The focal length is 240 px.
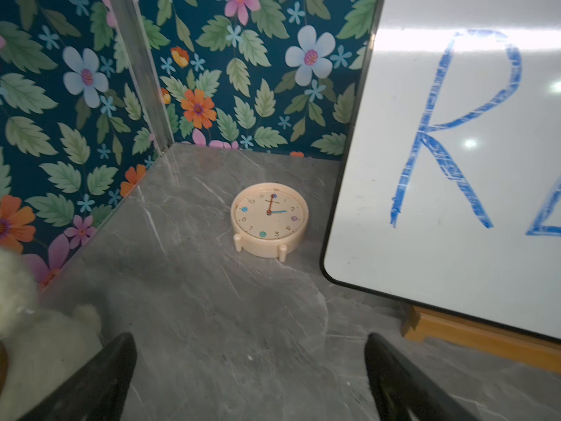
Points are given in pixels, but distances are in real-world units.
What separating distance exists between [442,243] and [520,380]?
0.563 ft

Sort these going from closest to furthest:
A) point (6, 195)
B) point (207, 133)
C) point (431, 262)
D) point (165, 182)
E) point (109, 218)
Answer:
point (431, 262)
point (6, 195)
point (109, 218)
point (165, 182)
point (207, 133)

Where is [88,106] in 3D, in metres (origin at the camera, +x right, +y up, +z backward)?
(-0.351, 0.178, -0.392)

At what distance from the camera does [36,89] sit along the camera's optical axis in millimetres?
312

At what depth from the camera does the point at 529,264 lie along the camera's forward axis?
0.238 m

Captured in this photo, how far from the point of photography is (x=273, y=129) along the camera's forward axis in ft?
1.770

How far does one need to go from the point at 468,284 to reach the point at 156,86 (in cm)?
63.7

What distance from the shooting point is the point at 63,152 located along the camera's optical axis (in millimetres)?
359

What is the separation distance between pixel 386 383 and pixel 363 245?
0.177 m

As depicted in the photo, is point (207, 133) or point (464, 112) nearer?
point (464, 112)

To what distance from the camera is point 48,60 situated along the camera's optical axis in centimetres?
32.2

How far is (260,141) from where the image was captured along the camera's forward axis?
22.15 inches

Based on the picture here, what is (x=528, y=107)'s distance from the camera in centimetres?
20.6

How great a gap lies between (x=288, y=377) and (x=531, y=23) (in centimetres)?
34.6

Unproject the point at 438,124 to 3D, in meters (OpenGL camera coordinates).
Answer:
(0.133, 0.068, -0.218)

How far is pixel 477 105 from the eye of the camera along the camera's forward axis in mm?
210

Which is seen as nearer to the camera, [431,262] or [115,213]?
[431,262]
